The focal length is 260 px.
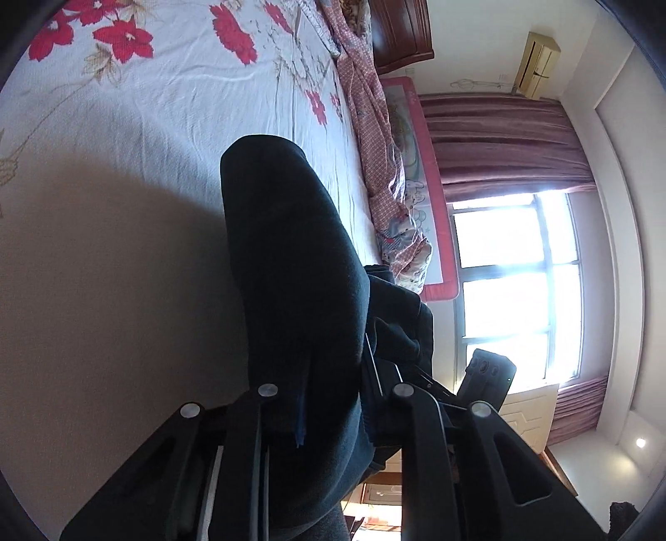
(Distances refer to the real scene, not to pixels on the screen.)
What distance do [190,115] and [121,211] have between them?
0.329ft

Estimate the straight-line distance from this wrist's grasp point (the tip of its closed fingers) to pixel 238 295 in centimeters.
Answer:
10.2

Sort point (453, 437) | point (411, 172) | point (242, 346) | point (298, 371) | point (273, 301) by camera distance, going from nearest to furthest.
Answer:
point (453, 437) → point (298, 371) → point (273, 301) → point (242, 346) → point (411, 172)

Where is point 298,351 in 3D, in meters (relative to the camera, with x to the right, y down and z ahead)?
(-0.014, 0.030, 0.103)

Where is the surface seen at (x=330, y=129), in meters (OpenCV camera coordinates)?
(-0.005, -0.350, 0.523)

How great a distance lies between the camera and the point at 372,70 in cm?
80.0

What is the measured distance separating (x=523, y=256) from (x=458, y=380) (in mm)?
1265

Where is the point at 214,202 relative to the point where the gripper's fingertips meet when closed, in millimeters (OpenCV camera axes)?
(-90, -94, 45)

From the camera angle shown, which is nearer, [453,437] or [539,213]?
[453,437]

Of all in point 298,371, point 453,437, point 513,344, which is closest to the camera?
point 453,437

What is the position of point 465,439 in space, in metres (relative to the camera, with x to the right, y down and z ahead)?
(0.041, 0.050, 0.060)

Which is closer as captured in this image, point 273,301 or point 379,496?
point 273,301

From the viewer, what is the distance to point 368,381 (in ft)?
0.297

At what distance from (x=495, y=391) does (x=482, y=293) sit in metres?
2.052

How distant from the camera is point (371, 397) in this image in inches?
3.26

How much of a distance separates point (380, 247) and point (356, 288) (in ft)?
2.841

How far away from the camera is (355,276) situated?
11.4cm

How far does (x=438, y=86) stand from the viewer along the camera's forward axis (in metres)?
1.832

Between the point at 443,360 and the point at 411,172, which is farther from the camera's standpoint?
the point at 443,360

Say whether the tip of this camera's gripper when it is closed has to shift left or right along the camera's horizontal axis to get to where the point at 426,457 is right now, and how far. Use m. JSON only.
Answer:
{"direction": "right", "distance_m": 0.023}

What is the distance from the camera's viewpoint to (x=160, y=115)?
0.117m

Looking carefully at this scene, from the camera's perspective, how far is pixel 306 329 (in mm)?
106

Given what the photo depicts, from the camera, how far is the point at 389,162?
2.828 ft

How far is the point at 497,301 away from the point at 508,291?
14.5 centimetres

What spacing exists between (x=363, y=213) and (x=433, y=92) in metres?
2.278

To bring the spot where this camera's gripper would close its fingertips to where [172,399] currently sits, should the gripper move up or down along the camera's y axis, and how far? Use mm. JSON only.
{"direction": "down", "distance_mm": 36}

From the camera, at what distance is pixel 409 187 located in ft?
5.023
